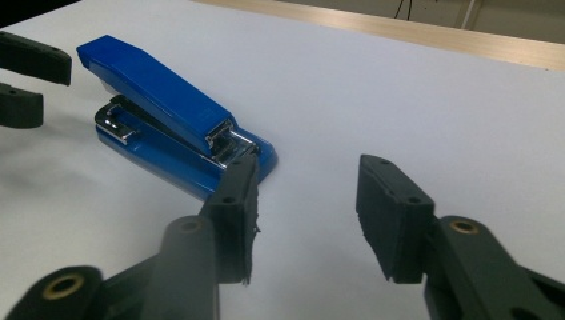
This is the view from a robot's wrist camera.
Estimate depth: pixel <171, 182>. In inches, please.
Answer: Around 6.8 inches.
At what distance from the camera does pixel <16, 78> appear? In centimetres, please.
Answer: Its depth is about 28.3 centimetres.
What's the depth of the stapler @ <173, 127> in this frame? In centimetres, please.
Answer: The depth is 15.7 centimetres.
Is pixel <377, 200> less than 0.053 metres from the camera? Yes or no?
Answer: No
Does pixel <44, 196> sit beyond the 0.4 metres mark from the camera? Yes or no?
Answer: No
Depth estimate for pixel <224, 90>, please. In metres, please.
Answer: Depth: 0.238 metres.
